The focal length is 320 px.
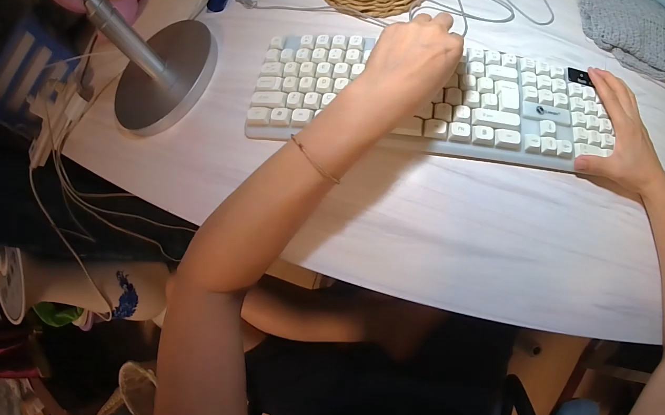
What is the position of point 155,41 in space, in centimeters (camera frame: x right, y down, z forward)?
(-28.0, -23.7, 38.6)

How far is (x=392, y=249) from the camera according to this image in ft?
0.962

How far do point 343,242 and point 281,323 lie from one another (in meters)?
0.268

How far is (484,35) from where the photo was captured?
1.031 ft

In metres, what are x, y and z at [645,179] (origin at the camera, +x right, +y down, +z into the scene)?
(0.312, -0.026, 0.211)

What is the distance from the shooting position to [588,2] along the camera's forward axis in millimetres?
283

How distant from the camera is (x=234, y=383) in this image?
0.700ft

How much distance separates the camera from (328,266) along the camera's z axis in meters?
0.301

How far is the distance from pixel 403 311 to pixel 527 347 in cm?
56.0

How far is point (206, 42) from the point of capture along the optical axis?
1.198 feet

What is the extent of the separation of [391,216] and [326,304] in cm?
27.6

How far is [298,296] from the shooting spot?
1.674 feet

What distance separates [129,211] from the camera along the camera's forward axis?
1.524ft

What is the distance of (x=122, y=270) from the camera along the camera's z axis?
773mm

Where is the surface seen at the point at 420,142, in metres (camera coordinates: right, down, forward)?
(0.081, -0.061, 0.290)
